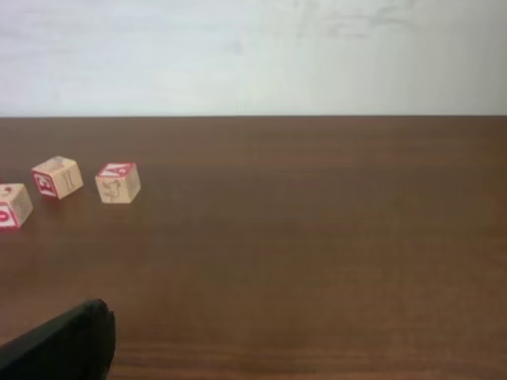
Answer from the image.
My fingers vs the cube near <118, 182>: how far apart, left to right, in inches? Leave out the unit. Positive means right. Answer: -8
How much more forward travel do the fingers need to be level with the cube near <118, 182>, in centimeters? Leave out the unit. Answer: 30
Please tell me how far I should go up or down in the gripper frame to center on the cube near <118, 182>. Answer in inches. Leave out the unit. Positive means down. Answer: 5
